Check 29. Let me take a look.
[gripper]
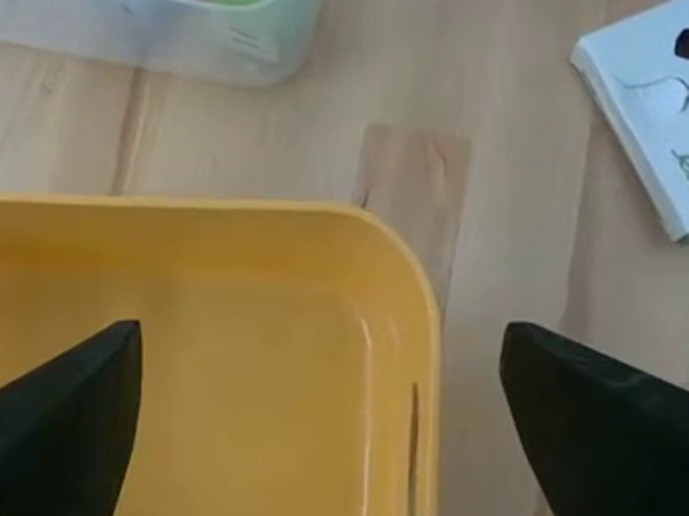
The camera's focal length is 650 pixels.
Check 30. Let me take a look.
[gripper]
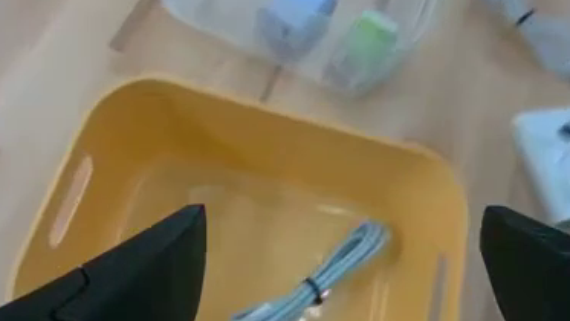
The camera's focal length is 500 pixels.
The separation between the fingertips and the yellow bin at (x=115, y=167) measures 21.7 centimetres.
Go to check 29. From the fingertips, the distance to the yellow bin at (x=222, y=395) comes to 15.6 centimetres.
